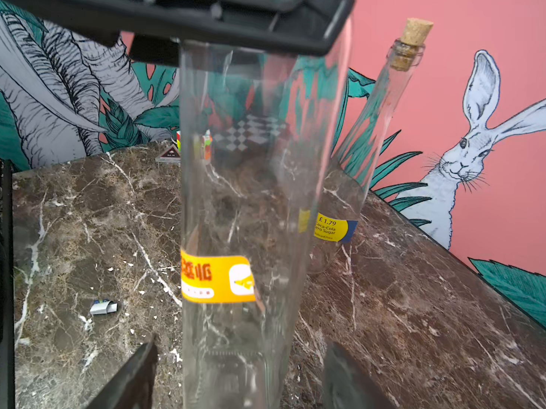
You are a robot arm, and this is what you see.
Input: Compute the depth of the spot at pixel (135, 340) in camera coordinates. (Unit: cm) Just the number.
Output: 31.4
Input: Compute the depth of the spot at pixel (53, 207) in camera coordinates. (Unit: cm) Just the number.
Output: 42.4
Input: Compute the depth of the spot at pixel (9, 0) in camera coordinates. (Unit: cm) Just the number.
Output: 4.6
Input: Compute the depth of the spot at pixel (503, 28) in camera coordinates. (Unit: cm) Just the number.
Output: 43.5
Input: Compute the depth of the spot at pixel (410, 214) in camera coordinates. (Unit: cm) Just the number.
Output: 62.2
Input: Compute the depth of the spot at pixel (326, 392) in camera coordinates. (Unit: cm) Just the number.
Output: 9.2
